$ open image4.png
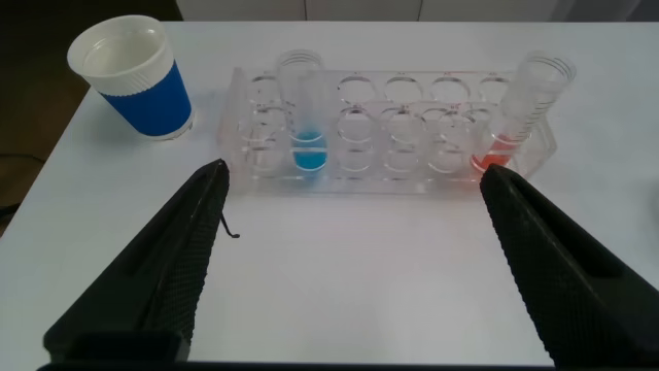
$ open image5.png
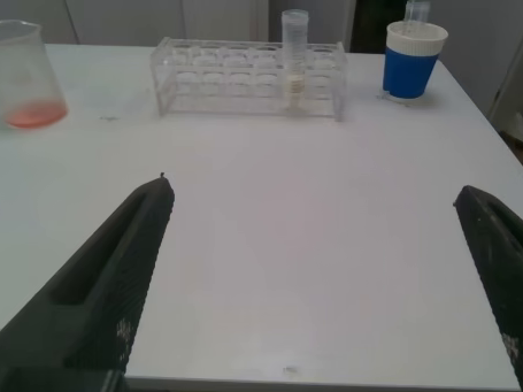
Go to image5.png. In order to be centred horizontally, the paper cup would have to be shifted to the left.
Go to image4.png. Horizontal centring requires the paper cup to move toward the right.
